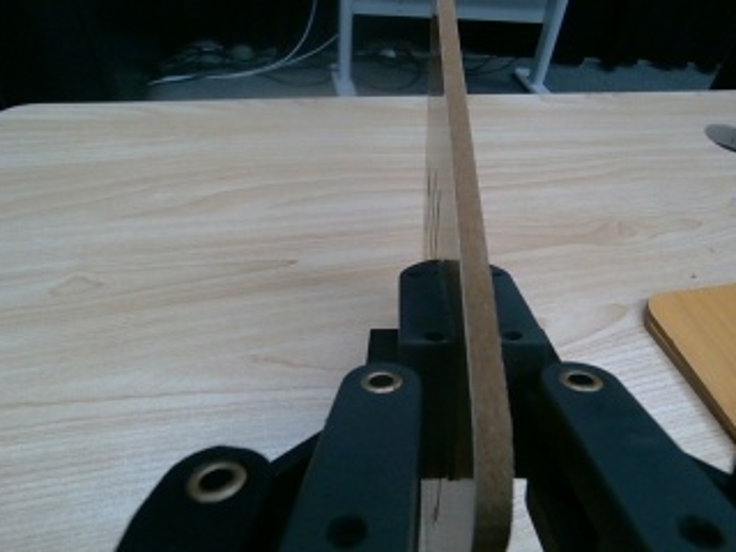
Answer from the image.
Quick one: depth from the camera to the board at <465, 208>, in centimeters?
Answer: That's 8.7 centimeters.
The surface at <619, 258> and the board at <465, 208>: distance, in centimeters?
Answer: I get 23.3 centimeters.
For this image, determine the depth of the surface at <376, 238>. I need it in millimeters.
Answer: Somewhere near 280 millimeters.
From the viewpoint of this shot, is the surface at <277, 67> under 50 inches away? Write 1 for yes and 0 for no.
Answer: 0
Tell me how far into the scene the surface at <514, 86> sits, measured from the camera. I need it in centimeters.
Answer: About 178.7 centimeters.
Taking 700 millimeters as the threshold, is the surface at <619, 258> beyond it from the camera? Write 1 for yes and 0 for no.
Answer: 0
